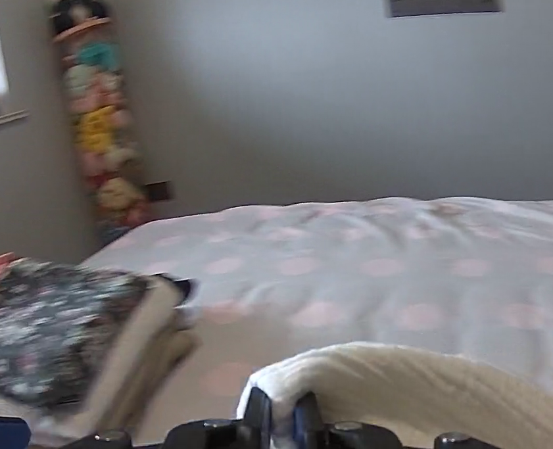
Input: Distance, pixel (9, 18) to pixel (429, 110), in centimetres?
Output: I'd say 175.9 cm.
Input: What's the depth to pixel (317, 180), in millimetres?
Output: About 2013 mm from the camera.
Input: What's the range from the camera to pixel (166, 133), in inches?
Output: 85.4 in or so.
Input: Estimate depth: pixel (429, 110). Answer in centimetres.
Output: Roughly 178.1 cm from the viewpoint.
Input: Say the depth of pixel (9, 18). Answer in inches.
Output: Its depth is about 68.5 in.
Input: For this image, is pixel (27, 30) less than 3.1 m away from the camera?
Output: yes
